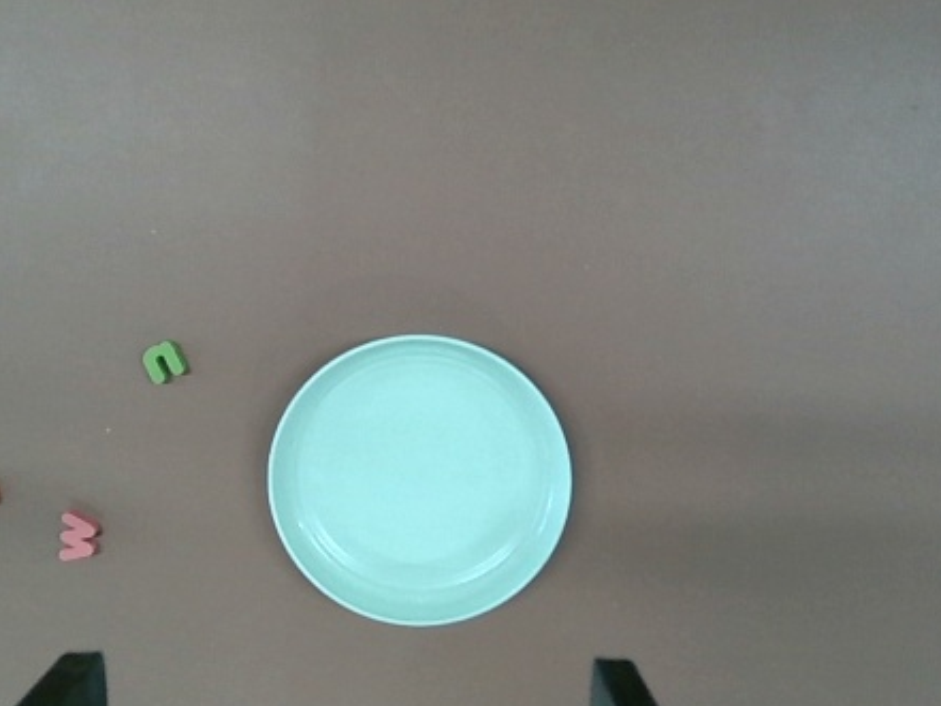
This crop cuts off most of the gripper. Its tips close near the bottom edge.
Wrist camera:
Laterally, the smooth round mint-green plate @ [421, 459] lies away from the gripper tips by 0.9 inches right.
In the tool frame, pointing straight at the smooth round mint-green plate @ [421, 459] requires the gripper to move down.
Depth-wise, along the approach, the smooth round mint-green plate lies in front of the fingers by 15.4 inches.
